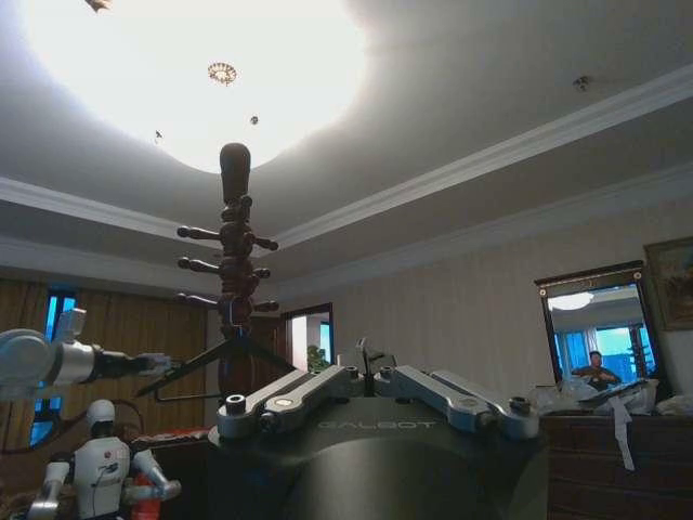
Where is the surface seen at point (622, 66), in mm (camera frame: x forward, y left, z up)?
(2143, -1434, 1013)

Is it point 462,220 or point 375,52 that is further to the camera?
point 462,220

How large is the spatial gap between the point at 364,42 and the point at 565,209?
2415 millimetres

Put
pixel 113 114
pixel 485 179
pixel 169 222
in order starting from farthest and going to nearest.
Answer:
pixel 169 222, pixel 485 179, pixel 113 114

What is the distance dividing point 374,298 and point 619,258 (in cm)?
235.7

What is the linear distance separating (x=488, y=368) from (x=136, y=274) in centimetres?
362.1

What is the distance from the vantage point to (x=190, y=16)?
169.5cm

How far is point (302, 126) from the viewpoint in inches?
96.05

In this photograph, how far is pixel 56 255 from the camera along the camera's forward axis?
3.96 m

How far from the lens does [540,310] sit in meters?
3.48

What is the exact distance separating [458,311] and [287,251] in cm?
179.9

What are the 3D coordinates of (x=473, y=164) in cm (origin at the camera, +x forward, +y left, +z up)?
(295.8, -92.5, 70.2)

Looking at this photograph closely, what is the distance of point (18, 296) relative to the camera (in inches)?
164.58

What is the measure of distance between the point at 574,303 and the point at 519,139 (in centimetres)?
139.9

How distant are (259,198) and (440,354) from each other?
2.21 metres

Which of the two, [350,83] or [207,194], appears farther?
[207,194]

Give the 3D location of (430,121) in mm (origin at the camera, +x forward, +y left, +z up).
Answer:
(2532, -533, 854)

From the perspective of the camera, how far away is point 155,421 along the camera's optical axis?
15.844 feet

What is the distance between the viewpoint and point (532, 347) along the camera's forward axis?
3.47 m

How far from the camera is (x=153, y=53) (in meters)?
1.86

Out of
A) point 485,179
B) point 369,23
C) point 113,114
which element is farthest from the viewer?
point 485,179

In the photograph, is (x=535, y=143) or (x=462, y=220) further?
(x=462, y=220)

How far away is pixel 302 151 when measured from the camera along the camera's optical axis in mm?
2760
